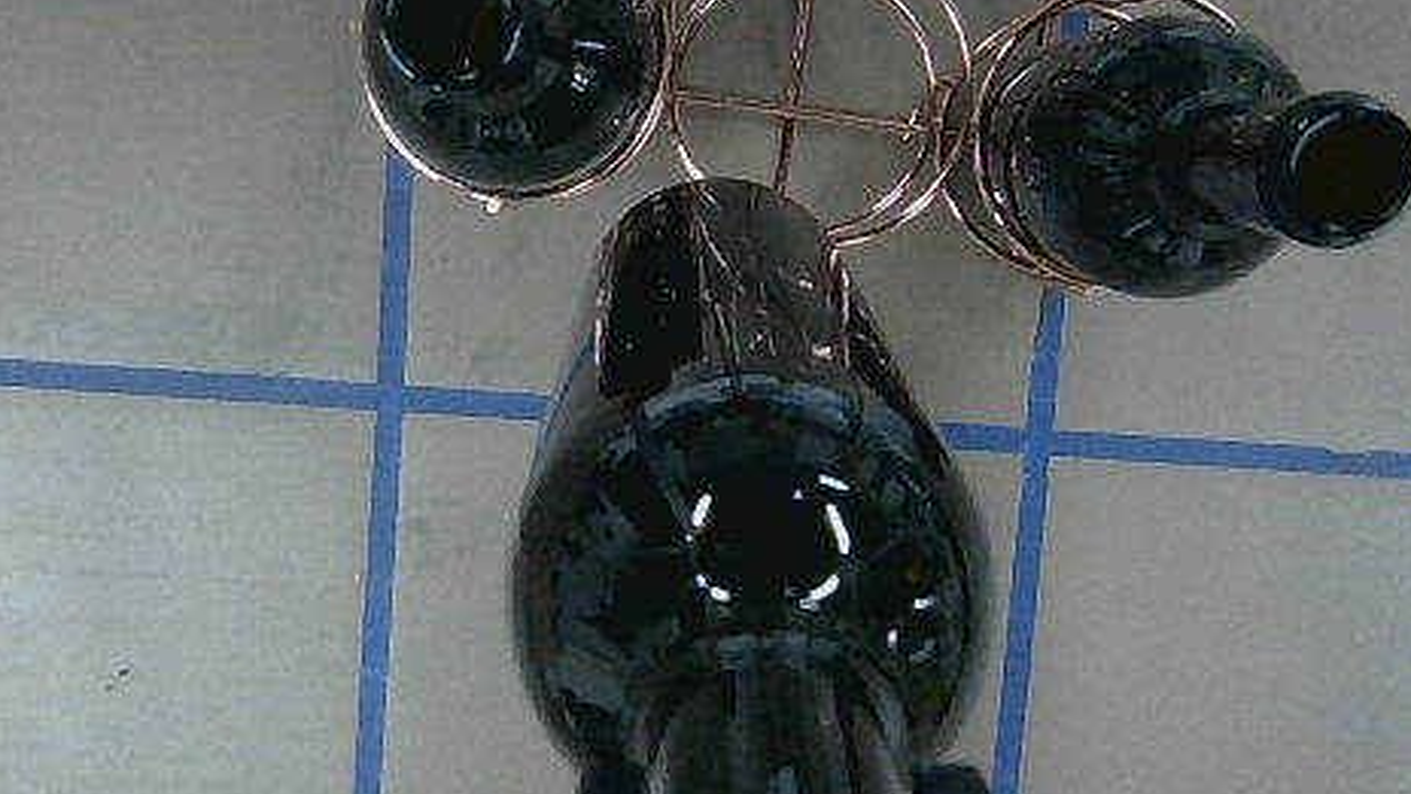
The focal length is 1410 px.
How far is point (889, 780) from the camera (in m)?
0.149
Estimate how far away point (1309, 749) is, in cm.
52.7
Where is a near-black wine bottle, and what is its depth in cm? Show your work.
Pixel: (1160, 150)
Edges: (1156, 19), (1237, 277)
Apparent size = sqrt((1237 - 1156)^2 + (277 - 19)^2) = 270 px
Physical size ≈ 6.7 cm
Distance from the camera = focal length * physical size / apparent size = 1410 * 6.7 / 270 = 35.0 cm
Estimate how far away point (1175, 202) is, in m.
0.321
